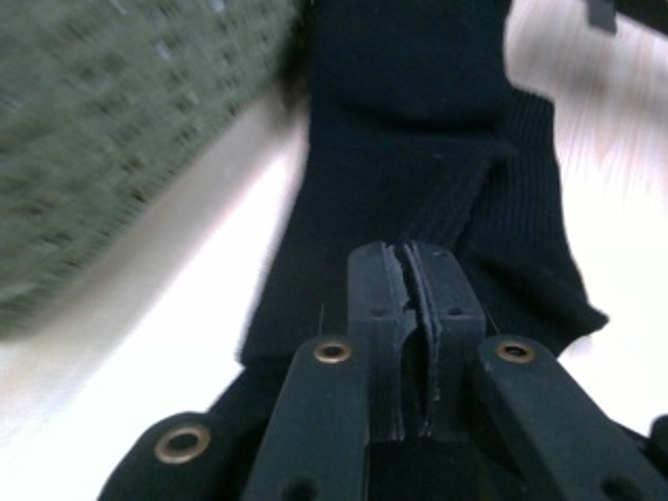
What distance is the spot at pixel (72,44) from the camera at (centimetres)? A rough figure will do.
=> Roughly 10 cm.
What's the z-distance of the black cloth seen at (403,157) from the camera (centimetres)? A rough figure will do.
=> Roughly 18 cm.
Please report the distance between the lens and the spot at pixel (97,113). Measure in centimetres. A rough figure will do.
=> Roughly 12 cm.
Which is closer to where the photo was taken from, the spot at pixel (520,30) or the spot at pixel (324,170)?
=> The spot at pixel (324,170).
